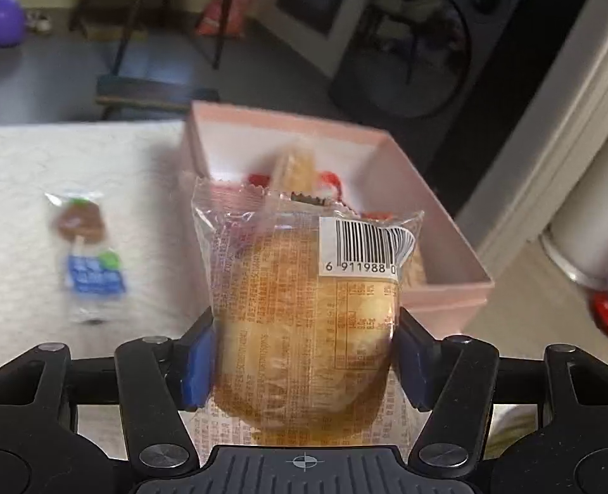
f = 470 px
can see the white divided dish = no
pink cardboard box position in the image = <434, 292>
